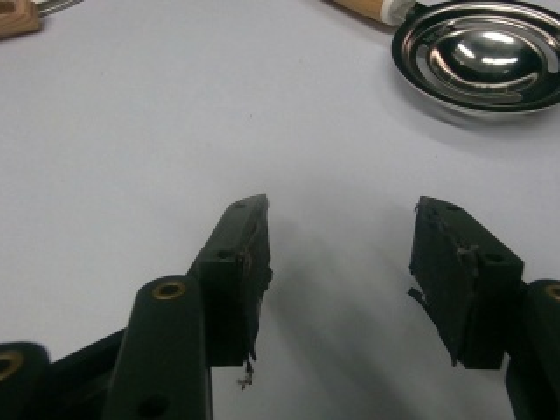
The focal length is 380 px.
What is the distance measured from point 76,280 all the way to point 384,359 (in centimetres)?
9.8

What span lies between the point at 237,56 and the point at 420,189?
107mm

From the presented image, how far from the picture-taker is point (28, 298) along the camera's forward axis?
0.124 m

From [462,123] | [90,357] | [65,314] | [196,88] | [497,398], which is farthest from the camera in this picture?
[196,88]

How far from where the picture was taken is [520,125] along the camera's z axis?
13.7cm

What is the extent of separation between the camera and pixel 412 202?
0.411 feet

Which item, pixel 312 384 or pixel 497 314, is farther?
pixel 312 384

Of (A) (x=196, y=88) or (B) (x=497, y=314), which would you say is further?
(A) (x=196, y=88)

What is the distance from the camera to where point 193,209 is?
13.5 cm

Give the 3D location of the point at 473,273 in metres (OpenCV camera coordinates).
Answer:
(0.034, 0.011, 0.065)

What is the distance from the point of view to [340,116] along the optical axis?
150mm

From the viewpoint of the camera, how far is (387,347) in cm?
10.2

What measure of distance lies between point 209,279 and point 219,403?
0.156 ft

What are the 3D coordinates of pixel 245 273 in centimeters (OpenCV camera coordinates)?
(-0.6, 1.2, 7.3)

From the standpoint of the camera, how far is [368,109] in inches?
5.94

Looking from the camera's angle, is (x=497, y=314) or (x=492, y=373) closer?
(x=497, y=314)

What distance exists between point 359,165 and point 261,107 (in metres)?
0.050

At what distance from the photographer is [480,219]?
0.118 metres

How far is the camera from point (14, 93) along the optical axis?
0.600 ft

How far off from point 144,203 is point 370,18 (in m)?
0.139

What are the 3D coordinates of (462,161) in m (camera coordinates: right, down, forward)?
(0.065, -0.017, 0.131)

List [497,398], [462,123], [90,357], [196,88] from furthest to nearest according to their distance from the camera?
1. [196,88]
2. [462,123]
3. [497,398]
4. [90,357]

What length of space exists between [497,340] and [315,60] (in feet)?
0.464
